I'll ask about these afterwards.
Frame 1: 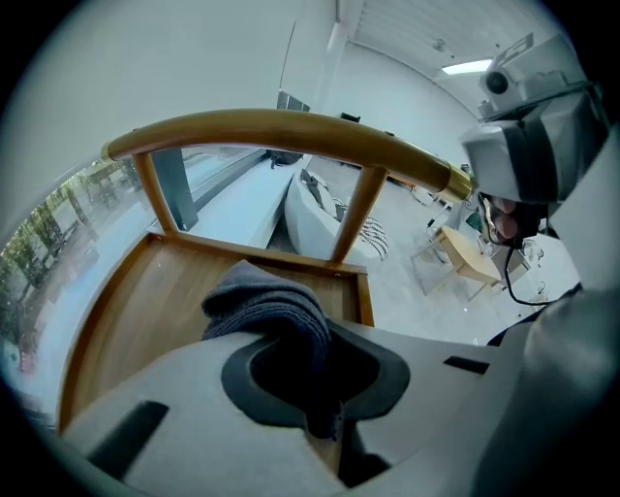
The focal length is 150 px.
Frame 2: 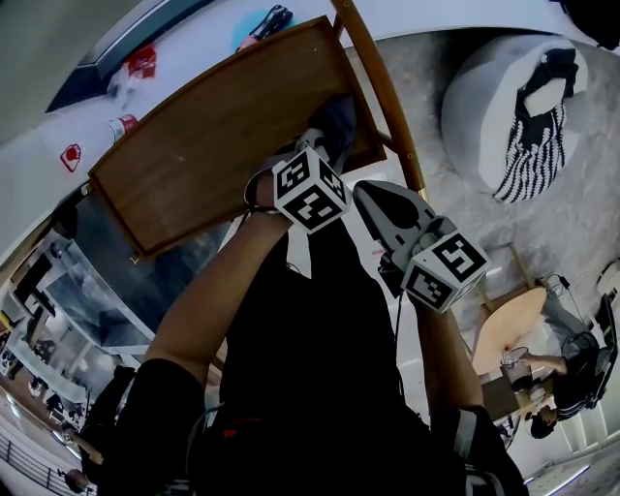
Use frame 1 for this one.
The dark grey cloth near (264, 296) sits 89 mm from the camera.
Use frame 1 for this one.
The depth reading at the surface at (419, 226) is 1820 mm.
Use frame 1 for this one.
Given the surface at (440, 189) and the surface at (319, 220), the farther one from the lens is the surface at (319, 220).
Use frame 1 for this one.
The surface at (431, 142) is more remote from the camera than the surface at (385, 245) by 1139 mm.
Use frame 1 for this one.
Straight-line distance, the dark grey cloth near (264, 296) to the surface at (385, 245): 1174 mm.
